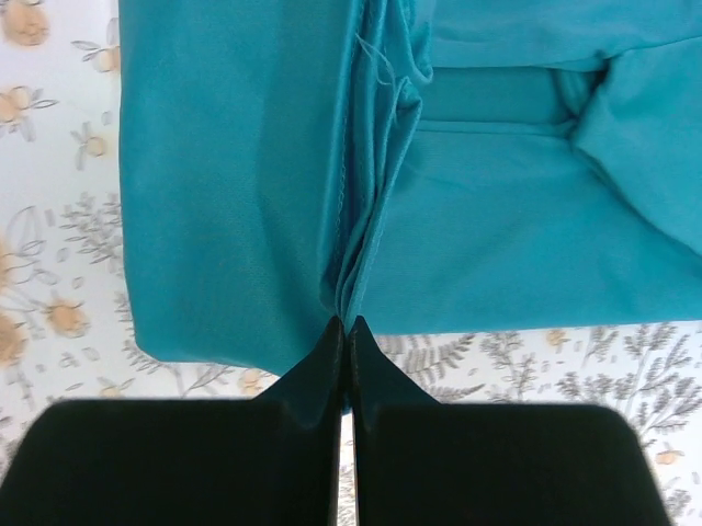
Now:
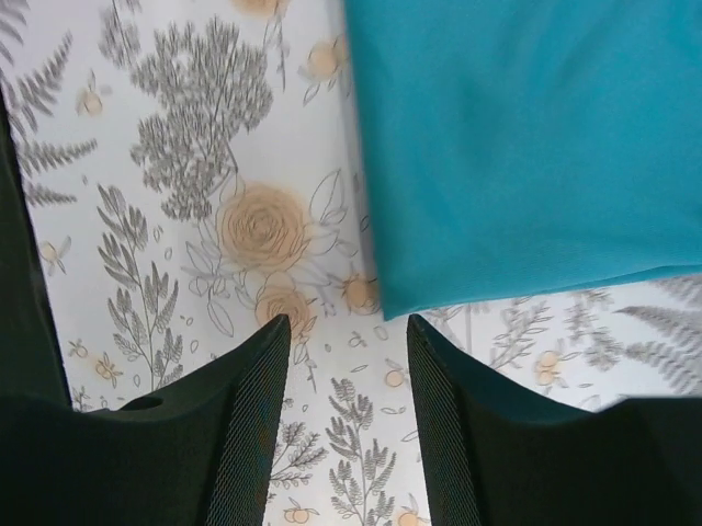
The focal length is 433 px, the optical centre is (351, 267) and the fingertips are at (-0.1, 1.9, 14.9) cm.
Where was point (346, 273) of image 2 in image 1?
[49, 299]
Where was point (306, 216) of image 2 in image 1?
[5, 247]
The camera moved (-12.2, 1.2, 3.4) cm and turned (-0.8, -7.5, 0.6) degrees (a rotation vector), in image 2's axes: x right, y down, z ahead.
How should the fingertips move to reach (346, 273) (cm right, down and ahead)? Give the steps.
In image 1: (49, 299)
Lens distortion: small
Without the rotation = (49, 299) rotated by (0.8, 7.5, -0.6) degrees = (127, 293)
Parallax in x = 127 - 346 = -219 px
Pixels from centre = 127 - 351 = -224 px
Depth = (focal length × move right - pixels from centre × move ahead) / parallax = (433 × (-12.2) - (-224) × 3.4) / (-219) = (-5282.6 - (-761.6)) / (-219) = -4521 / (-219) = 20.6 cm
Right of the camera = (x - centre x) × depth / focal length = (346 - 351) × 20.6 / 433 = -0.2 cm
Down from the camera = (y - centre y) × depth / focal length = (273 - 267) × 20.6 / 433 = 0.3 cm
From the fingertips = (right, down, depth) - fingertips = (-0.2, 0.3, 20.6) - (-0.1, 1.9, 14.9) = (-0.1, -1.6, 5.7) cm
Between the fingers? no
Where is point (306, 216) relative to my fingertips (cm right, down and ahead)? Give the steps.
In image 1: (5, 247)
Lens distortion: small
Without the rotation = (5, 247) rotated by (0.8, 7.5, -0.6) degrees = (89, 246)
Parallax in x = 89 - 306 = -217 px
Pixels from centre = 89 - 351 = -262 px
Depth = (focal length × move right - pixels from centre × move ahead) / parallax = (433 × (-12.2) - (-262) × 3.4) / (-217) = (-5282.6 - (-890.8)) / (-217) = -4391.8 / (-217) = 20.2 cm
Right of the camera = (x - centre x) × depth / focal length = (306 - 351) × 20.2 / 433 = -2.1 cm
Down from the camera = (y - centre y) × depth / focal length = (216 - 267) × 20.2 / 433 = -2.4 cm
From the fingertips = (right, down, depth) - fingertips = (-2.1, -2.4, 20.2) - (-0.1, 1.9, 14.9) = (-2.0, -4.3, 5.3) cm
Between the fingers? no
